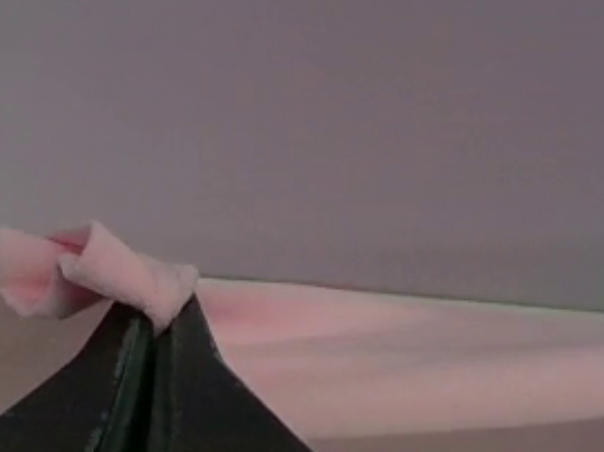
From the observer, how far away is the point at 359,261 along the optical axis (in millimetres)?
662

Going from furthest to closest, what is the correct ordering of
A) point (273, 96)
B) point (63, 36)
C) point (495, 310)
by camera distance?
1. point (495, 310)
2. point (273, 96)
3. point (63, 36)

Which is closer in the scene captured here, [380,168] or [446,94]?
[446,94]

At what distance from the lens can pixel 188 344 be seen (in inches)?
4.41

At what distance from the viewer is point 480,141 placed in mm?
510

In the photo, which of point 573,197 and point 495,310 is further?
point 495,310

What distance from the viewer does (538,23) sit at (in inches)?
16.24

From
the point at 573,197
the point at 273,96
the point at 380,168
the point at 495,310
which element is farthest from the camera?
the point at 495,310

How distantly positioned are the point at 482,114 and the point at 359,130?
0.066 m

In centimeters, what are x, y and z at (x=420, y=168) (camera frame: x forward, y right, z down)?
(53.4, 6.9, -3.5)

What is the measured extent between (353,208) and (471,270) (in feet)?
0.545

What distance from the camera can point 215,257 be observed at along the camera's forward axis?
0.625 metres

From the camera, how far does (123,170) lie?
19.48 inches

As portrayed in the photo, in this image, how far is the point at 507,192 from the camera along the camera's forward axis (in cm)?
57.8

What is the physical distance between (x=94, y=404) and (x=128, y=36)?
312mm

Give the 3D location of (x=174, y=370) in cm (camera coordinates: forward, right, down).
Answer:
(10.2, -1.5, 1.7)

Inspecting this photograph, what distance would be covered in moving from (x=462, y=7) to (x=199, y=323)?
0.305 m

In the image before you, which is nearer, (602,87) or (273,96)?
(273,96)

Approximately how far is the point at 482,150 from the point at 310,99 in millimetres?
126

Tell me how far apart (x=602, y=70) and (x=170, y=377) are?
405 millimetres

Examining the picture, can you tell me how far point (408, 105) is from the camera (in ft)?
1.530

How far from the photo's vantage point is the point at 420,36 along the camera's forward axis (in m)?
0.410

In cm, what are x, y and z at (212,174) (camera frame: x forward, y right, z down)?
(51.0, -5.2, -3.0)
